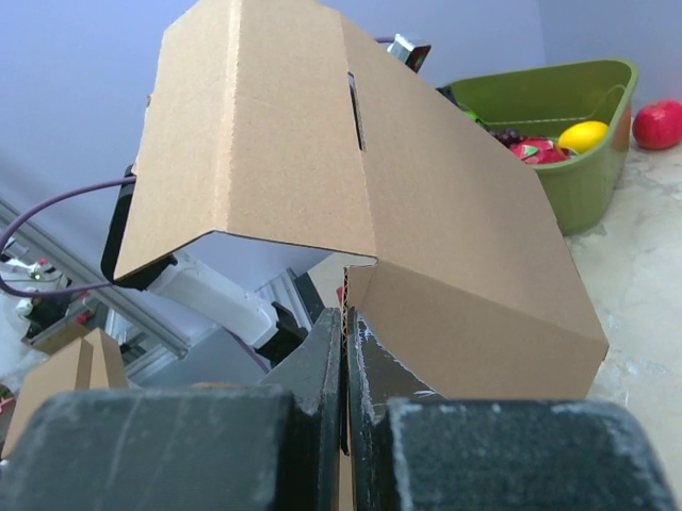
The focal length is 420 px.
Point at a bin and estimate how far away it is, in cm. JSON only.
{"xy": [538, 101], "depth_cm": 78.9}
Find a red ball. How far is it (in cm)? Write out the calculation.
Pixel: (656, 127)
Edge pixels: (656, 102), (656, 149)
Span in the image = 149 - 102 = 47 px
Physical span ≈ 7.6 cm
Distance = focal length * physical span / span in the image = 420 * 7.6 / 47 = 67.9 cm
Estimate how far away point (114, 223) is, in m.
0.454
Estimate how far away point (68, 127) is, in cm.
68.3
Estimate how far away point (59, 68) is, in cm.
63.8
